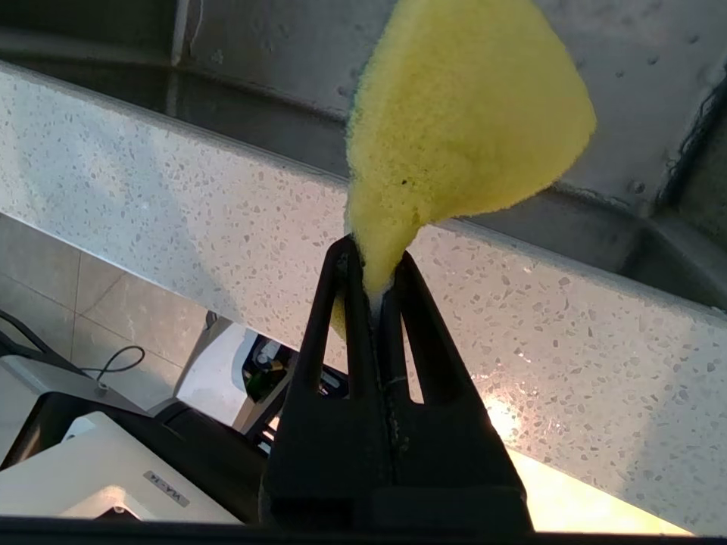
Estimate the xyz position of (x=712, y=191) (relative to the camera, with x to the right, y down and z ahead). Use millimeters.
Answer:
(229, -54, 337)

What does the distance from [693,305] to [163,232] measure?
28.2 cm

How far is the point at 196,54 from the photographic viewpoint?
489 millimetres

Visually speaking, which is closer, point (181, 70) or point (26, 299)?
point (181, 70)

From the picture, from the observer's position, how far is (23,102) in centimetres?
29.5

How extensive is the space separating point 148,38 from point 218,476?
417mm

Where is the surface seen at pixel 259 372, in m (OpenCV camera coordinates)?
(-0.246, 0.233, 1.109)

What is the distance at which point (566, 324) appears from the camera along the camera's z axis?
240 mm

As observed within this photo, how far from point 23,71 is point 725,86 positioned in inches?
19.17

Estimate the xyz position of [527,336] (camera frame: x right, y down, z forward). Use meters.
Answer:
(0.080, 0.032, 0.247)

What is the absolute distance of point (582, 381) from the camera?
24.5cm

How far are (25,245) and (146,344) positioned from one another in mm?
610

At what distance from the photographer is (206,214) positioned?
0.913ft

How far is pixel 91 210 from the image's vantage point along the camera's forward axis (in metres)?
0.301

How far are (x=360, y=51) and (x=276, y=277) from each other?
27.1cm

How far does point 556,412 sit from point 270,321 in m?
0.162

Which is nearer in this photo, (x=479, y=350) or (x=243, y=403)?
(x=479, y=350)

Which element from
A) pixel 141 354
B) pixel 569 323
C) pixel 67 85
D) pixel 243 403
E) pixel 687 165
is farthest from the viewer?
pixel 141 354

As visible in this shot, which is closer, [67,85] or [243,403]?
[67,85]

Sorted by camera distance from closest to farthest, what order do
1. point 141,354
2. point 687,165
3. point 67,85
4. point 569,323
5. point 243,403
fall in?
point 569,323 → point 67,85 → point 687,165 → point 243,403 → point 141,354

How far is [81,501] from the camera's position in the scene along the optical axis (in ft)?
0.999

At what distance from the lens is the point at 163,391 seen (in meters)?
1.525

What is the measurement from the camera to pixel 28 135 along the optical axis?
300mm
